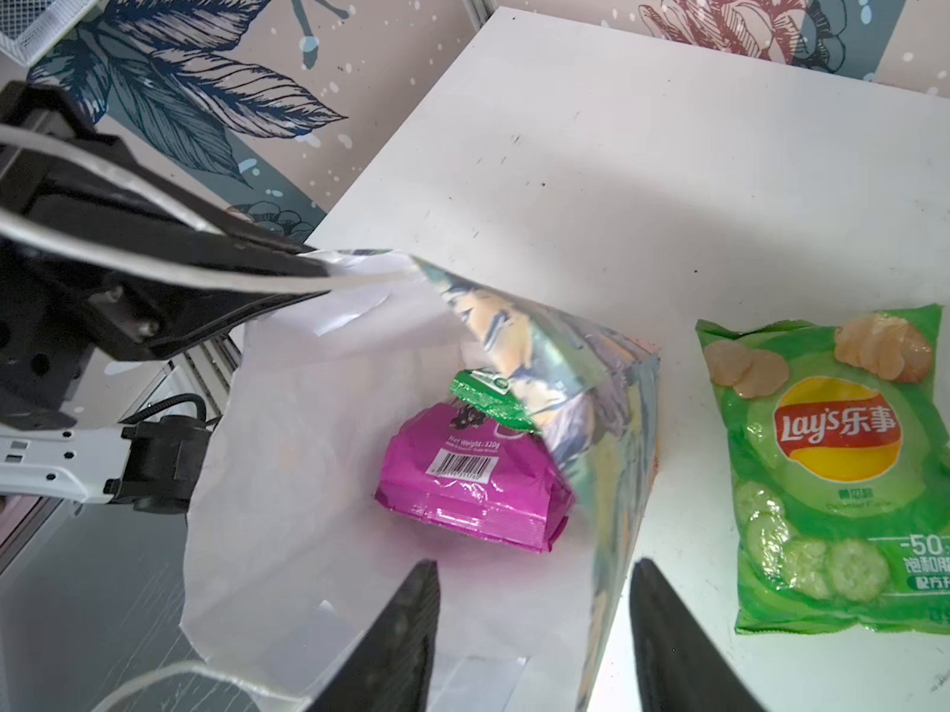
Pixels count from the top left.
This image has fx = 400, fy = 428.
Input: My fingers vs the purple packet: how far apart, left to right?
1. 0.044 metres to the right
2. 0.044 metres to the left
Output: 2. 0.044 metres to the left
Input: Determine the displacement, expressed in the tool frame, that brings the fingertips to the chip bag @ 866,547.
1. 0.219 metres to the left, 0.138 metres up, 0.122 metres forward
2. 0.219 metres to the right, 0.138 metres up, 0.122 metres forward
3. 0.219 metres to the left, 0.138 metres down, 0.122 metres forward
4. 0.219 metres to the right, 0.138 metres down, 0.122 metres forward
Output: 4. 0.219 metres to the right, 0.138 metres down, 0.122 metres forward
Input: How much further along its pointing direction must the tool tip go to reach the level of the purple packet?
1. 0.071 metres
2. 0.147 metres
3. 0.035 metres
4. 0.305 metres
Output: 2. 0.147 metres
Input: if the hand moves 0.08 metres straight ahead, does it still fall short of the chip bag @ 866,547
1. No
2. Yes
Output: 2. Yes
